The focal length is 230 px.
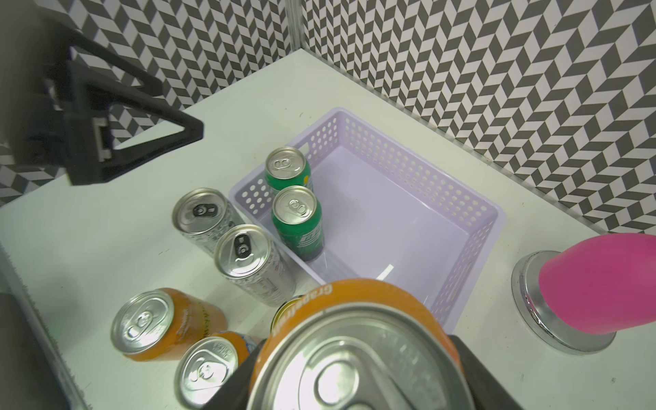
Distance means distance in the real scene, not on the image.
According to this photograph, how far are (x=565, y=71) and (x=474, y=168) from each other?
183 millimetres

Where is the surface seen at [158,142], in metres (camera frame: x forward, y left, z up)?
(0.181, 0.145, 0.052)

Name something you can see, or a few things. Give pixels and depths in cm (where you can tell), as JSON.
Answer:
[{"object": "orange can", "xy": [373, 294]}, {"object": "pale-lilac basket", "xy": [472, 217], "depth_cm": 37.4}]

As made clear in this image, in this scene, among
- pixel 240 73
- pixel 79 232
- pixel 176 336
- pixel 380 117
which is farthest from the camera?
pixel 240 73

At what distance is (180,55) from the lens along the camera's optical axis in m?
0.517

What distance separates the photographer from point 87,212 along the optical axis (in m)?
0.381

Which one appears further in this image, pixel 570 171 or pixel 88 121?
pixel 570 171

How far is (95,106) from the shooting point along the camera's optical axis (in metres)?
0.148

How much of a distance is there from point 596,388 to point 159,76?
0.939 m

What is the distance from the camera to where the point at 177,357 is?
24.6 cm

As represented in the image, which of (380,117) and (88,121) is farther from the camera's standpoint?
(380,117)

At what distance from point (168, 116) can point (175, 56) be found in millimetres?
474

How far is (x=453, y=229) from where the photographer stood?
40.7 centimetres

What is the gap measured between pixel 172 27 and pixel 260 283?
56.1 cm

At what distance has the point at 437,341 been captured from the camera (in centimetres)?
6.1

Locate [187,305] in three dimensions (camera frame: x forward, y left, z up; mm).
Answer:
(241, 161, -91)

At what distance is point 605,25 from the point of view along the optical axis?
11.73 inches

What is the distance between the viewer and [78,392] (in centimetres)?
27.7
